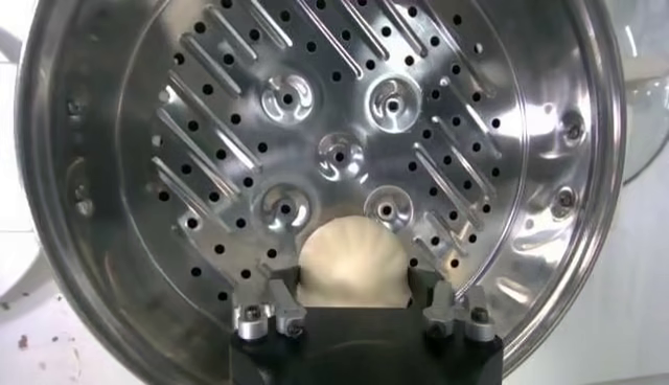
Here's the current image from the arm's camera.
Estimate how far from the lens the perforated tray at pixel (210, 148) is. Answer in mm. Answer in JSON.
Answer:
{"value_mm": 211}
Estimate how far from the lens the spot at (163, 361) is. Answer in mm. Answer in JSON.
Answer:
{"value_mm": 160}
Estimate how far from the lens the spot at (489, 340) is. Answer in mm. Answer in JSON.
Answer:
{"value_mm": 142}
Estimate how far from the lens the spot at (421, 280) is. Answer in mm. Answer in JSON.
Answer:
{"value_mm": 204}
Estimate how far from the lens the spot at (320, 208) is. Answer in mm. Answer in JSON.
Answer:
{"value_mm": 228}
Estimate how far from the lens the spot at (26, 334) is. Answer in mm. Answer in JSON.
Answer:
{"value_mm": 351}
